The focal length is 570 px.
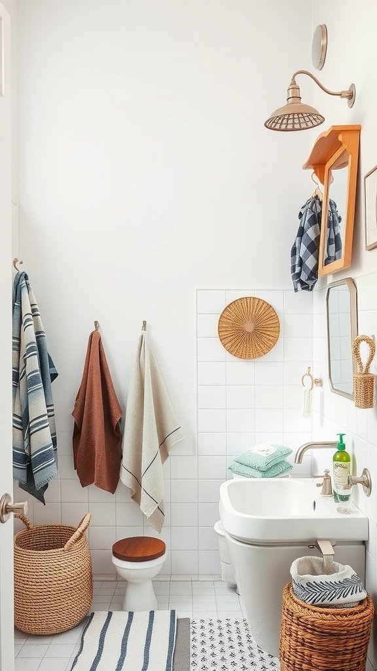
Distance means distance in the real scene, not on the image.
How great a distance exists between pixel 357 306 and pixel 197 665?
1479 mm

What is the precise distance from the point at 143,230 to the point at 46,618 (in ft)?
6.01

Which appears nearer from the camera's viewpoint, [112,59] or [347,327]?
[347,327]

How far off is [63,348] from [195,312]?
0.70 meters

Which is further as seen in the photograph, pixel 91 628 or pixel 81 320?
pixel 81 320

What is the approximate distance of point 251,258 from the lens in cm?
291

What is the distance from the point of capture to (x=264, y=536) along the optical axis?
6.42ft

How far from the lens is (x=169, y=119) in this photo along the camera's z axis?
291cm

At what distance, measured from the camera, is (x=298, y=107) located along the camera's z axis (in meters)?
2.01

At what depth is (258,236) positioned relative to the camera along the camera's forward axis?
2908 millimetres

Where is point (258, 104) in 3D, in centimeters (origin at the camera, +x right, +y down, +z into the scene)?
(36, -117, 289)

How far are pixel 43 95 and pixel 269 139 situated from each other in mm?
1173

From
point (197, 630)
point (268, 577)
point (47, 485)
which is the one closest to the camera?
point (268, 577)

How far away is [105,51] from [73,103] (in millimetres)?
307

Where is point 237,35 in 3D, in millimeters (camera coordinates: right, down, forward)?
(250, -1514, 2891)

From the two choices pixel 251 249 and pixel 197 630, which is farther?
pixel 251 249

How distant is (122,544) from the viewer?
2.71 metres

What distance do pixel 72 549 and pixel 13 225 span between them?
1.56m

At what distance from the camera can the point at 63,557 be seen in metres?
2.45

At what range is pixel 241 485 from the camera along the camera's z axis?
2.39 m

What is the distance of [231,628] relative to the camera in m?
2.43

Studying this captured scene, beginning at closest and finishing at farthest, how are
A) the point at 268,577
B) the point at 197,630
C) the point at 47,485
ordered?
the point at 268,577, the point at 197,630, the point at 47,485

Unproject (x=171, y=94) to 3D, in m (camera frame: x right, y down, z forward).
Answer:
(-0.08, -1.22, 2.90)
